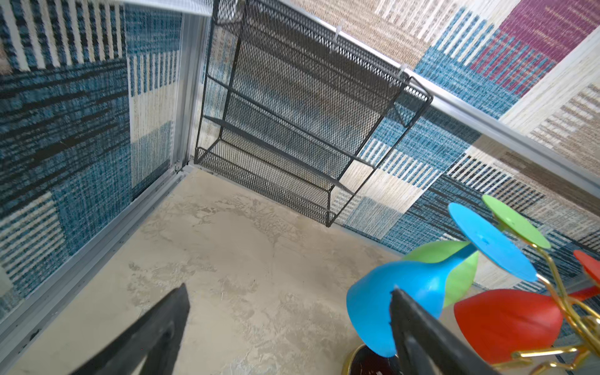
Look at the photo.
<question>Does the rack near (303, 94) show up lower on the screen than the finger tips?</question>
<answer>no</answer>
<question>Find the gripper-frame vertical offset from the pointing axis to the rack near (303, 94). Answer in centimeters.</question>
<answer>4.0 up</answer>
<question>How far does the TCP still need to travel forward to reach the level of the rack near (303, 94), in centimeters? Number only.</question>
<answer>44.3</answer>
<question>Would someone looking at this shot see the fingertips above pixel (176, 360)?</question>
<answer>yes</answer>
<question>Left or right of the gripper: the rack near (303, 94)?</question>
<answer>right</answer>
